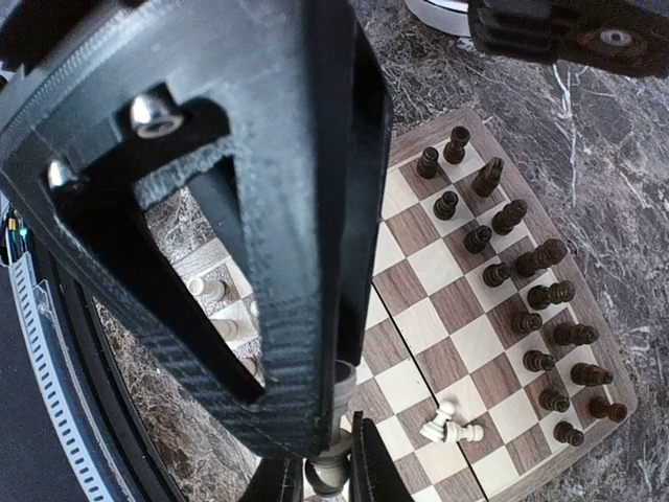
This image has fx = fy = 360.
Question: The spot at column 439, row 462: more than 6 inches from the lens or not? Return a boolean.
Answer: True

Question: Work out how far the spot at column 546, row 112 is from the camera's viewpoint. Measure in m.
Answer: Looks like 0.277 meters.

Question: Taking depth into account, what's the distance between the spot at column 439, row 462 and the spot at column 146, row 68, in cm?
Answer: approx 26.1 centimeters

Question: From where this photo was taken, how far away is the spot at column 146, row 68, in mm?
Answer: 32 millimeters, roughly.

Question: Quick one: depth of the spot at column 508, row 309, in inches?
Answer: It's 8.9 inches away.

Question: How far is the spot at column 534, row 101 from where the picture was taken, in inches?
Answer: I'd estimate 11.1 inches.

